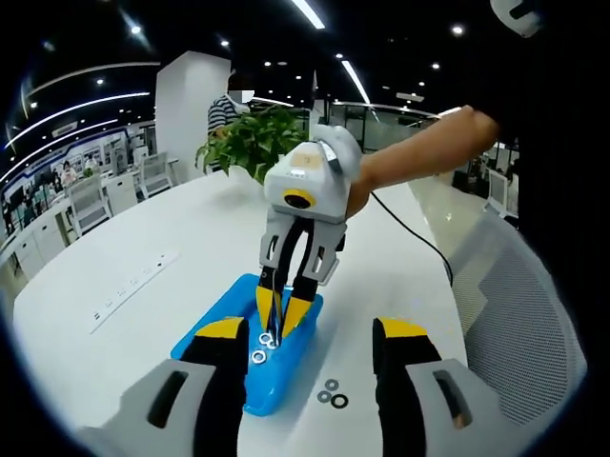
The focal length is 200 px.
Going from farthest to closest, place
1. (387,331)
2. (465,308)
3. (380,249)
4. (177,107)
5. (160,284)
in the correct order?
(177,107), (380,249), (160,284), (465,308), (387,331)

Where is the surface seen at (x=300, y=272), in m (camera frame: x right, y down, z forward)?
(-0.008, 0.042, 0.193)

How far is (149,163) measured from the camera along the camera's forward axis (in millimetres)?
1922

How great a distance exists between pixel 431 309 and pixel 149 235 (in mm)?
713

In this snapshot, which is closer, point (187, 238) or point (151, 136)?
point (187, 238)

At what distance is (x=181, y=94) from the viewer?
212.0 cm

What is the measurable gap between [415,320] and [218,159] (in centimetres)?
70.2

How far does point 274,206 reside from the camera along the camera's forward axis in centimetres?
19.7

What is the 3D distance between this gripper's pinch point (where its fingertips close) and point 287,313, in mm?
74

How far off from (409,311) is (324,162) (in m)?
0.267

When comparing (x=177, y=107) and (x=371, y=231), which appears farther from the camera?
(x=177, y=107)

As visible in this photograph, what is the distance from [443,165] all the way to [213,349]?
0.307m

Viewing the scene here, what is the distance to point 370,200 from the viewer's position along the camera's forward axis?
2.388ft

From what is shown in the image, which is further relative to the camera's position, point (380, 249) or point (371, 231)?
point (371, 231)

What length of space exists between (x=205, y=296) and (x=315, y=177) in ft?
0.918

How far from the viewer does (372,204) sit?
697 millimetres

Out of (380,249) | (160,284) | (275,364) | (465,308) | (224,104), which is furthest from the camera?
(224,104)

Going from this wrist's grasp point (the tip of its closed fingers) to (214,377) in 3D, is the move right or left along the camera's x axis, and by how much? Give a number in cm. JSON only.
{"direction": "left", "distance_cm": 3.7}

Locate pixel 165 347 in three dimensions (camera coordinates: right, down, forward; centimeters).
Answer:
(-20.4, 16.6, 19.4)

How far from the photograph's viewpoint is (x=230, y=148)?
1.965 feet

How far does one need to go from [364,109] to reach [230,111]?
5.112 m

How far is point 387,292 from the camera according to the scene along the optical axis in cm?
31.7

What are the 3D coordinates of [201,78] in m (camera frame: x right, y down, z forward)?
(-1.730, -2.430, 2.198)

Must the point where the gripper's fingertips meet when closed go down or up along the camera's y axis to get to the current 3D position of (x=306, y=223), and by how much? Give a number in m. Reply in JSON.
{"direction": "up", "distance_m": 0.066}

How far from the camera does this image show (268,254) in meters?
0.205

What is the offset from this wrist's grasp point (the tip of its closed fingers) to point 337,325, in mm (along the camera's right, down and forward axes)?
(37, 77, 147)

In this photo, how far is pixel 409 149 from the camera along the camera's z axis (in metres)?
0.225
